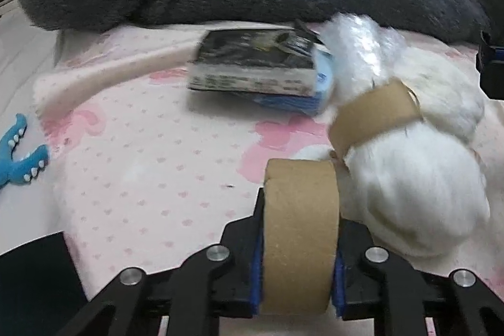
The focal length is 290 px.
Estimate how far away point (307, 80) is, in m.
0.159
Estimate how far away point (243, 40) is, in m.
0.173
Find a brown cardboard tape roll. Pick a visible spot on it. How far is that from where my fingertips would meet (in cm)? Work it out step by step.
Where the fingertips would meet: pixel (295, 201), depth ~ 13.1 cm
Brown cardboard tape roll: pixel (302, 209), depth ~ 8.5 cm
Forward = object depth - fingertip depth = 8.5 - 13.1 = -4.6 cm
Right of the fingertips ~ 0.2 cm
Down from the fingertips ~ -1.0 cm
Straight-line distance = sqrt(forward**2 + right**2 + down**2) = sqrt((-4.6)**2 + 0.2**2 + (-1.0)**2) = 4.7 cm
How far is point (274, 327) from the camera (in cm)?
9.8
